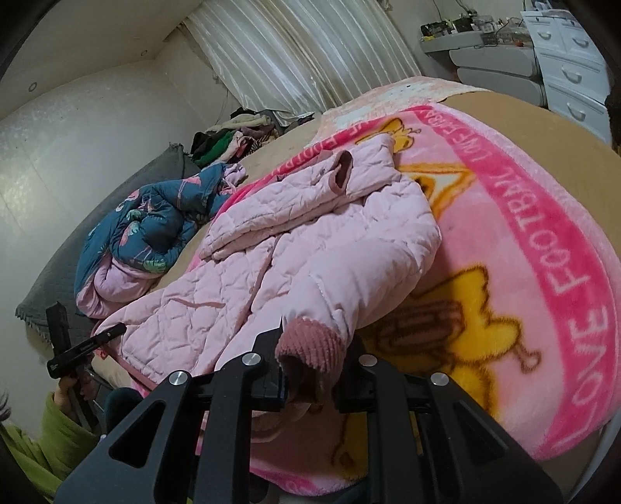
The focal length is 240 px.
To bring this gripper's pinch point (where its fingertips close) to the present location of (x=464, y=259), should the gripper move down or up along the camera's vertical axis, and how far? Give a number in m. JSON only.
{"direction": "up", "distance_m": 0.031}

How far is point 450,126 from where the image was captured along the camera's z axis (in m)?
0.428

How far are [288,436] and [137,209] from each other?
4.183 feet

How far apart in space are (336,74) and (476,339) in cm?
287.0

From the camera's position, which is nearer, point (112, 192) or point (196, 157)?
point (112, 192)

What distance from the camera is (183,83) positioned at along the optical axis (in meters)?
2.299

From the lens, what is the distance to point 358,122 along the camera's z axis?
87.5 cm

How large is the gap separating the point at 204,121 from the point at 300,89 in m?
1.390

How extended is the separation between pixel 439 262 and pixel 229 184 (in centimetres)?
114.6

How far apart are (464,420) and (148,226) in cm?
119.9

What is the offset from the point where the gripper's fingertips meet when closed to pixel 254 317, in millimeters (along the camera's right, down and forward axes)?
(-74, 48, 178)

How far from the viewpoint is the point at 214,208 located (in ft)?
3.400

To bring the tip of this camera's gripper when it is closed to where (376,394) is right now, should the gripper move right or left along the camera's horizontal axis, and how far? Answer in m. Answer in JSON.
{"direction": "right", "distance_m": 0.019}

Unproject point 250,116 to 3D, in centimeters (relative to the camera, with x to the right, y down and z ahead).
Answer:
(-67.2, -159.4, 235.3)

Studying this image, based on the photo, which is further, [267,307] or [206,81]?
[206,81]

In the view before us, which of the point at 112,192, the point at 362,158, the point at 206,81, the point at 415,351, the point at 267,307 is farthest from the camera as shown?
the point at 206,81

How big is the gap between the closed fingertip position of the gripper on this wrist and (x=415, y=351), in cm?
12.5

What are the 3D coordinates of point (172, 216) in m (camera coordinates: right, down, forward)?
(-0.638, -0.180, 0.981)

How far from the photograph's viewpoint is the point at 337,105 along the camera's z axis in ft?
7.659

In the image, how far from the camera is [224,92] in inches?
94.26

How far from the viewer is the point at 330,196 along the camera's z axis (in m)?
0.380

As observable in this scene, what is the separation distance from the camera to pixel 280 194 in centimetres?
48.2

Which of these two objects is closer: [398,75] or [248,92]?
[398,75]

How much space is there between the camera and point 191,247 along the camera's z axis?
939 mm

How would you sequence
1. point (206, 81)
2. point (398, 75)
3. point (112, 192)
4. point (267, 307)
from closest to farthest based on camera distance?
point (267, 307)
point (112, 192)
point (398, 75)
point (206, 81)

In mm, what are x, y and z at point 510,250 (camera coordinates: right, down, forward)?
(218, -4, 187)

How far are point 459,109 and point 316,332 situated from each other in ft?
2.407
